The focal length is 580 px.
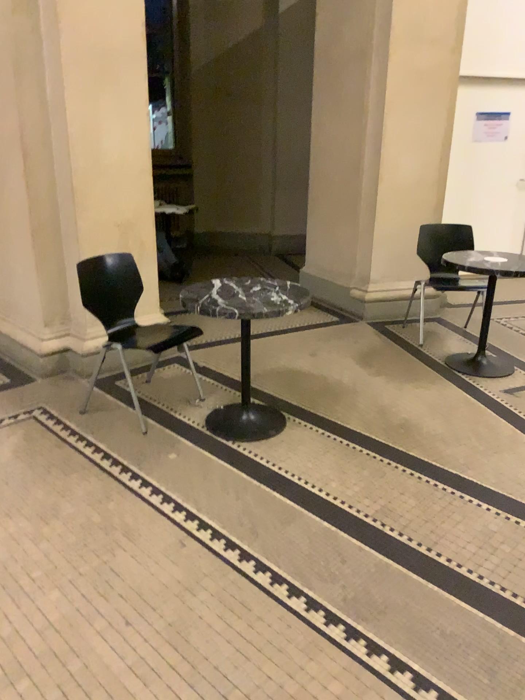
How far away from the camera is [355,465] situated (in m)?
2.69

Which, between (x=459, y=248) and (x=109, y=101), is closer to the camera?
(x=109, y=101)

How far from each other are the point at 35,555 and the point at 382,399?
6.63 feet

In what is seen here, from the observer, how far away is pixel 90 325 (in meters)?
3.73

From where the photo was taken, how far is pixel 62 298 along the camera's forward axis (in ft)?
12.1

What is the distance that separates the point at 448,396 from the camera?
3.40 metres

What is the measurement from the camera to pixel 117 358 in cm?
372

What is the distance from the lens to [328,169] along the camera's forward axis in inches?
195

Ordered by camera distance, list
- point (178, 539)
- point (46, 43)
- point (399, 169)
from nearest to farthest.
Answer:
point (178, 539) → point (46, 43) → point (399, 169)

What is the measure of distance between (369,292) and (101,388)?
246cm

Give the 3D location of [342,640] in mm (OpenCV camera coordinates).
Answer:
(242, 897, 1753)

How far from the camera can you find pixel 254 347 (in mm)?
4082

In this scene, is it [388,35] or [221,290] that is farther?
[388,35]

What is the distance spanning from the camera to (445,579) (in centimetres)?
200

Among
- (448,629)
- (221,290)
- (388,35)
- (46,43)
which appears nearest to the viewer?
(448,629)

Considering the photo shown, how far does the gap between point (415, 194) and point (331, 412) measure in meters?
2.44

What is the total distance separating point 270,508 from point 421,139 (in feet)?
11.4

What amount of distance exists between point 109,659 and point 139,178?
2.78 meters

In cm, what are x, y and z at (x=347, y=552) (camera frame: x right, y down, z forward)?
(31, 77, 213)

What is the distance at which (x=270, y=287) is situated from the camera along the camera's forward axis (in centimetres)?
287

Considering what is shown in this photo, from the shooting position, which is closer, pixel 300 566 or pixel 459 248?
pixel 300 566

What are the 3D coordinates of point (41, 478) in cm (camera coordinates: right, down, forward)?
(-97, 60, 257)

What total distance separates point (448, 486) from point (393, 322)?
7.57 feet
